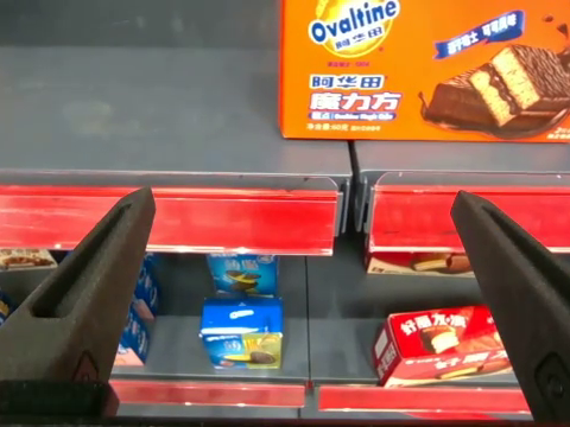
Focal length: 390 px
Input: At what distance from the camera does the spot at pixel 500,81 appear?
Output: roughly 0.201m
Input: Camera distance of the spot at pixel 146,361?
Output: roughly 0.539m
Input: What is the distance between the spot at pixel 146,361 and the spot at pixel 235,56, measured point to point?
Output: roughly 0.438m
Input: Check: the spot at pixel 49,208 nearer than 0.1m to camera?
Output: no
Input: What's nearer the camera in this picture, the spot at pixel 183,402 or the spot at pixel 235,56?
Output: the spot at pixel 235,56
Input: Checking: how far is the spot at pixel 429,348 from my camera right now?
Output: roughly 0.454m
Input: Depth estimate for the spot at pixel 464,354, please.
Output: roughly 0.454m
Input: What distance separates the spot at pixel 500,81 from the spot at pixel 464,354?
Output: roughly 0.357m
